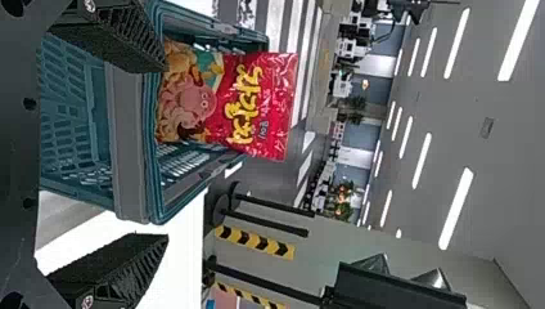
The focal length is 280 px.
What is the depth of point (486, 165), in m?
3.286
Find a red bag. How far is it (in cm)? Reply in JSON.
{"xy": [228, 93], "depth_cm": 41.9}
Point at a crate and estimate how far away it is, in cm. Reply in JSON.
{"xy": [95, 173], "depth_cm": 30.0}
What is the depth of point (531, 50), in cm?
289.0
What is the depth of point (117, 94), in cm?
22.6
